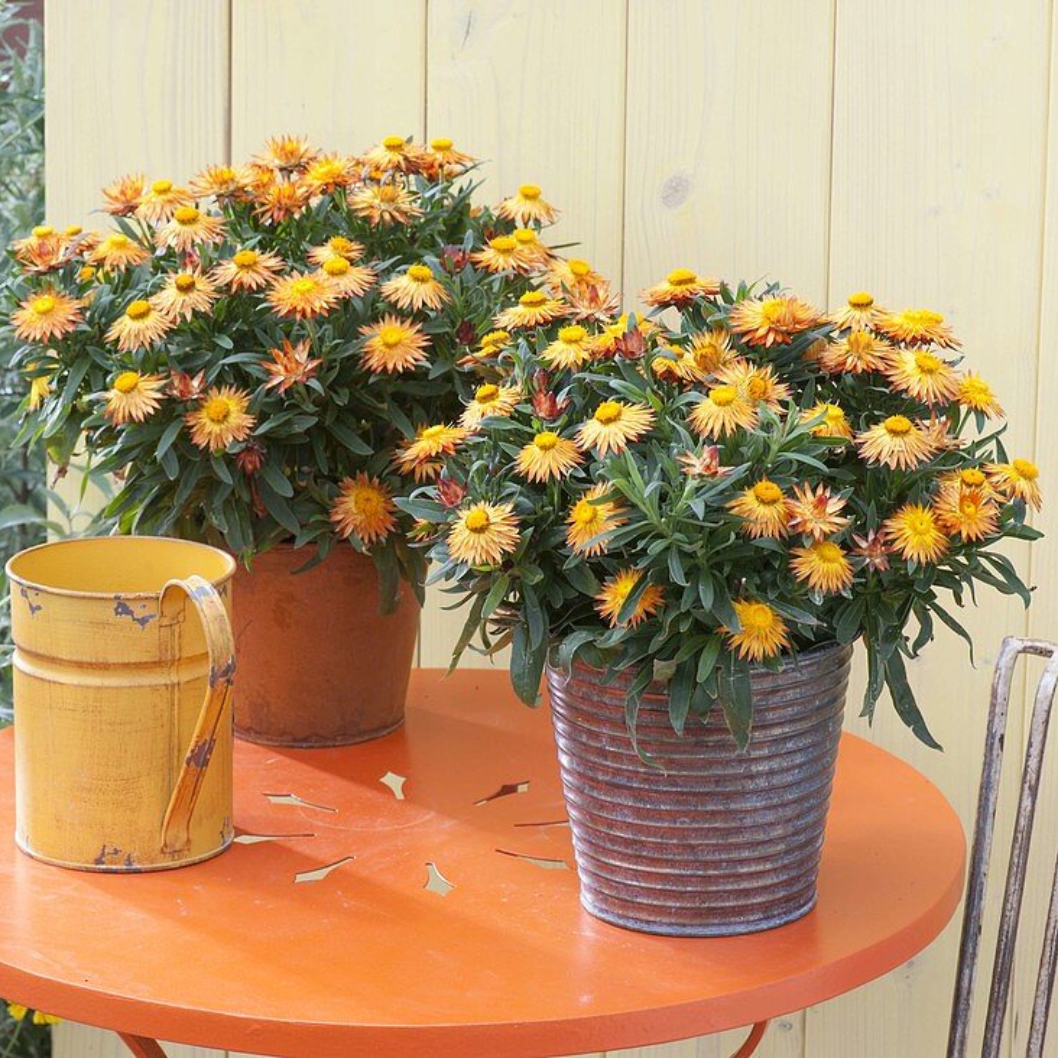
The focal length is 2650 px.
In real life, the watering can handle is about 0.5 feet long.
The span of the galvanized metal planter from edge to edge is 0.5 feet.
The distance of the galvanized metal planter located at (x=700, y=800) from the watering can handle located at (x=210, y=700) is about 0.9 feet.
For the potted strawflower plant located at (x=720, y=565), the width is 1.1 feet.
